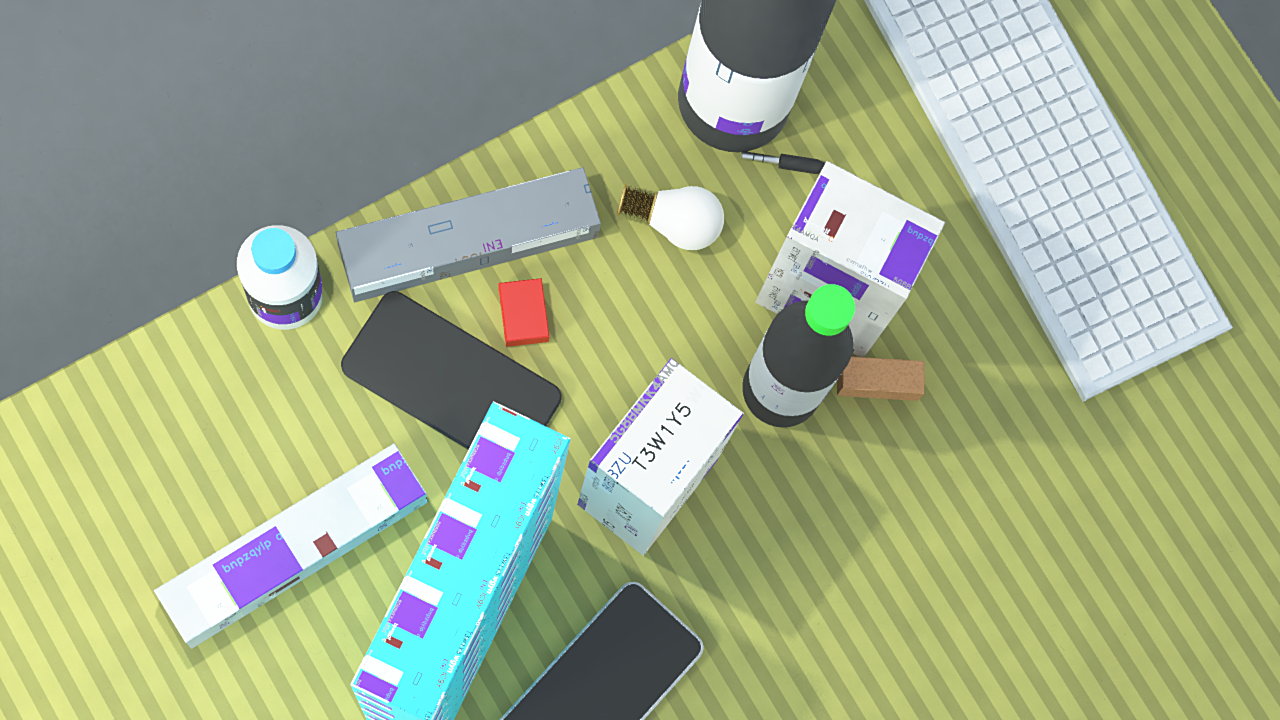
By my estimate, the plug at pixel <787, 162> is 5.6 feet from the camera.
Relative to the camera, the bulb at pixel <677, 214> sits at a depth of 5.4 feet.
Comparing how far the spot at pixel <268, 142> and the block at pixel <523, 312> are from the camera, the nearer is the block at pixel <523, 312>.
The spot at pixel <246, 233> appears at a camera distance of 7.8 feet.
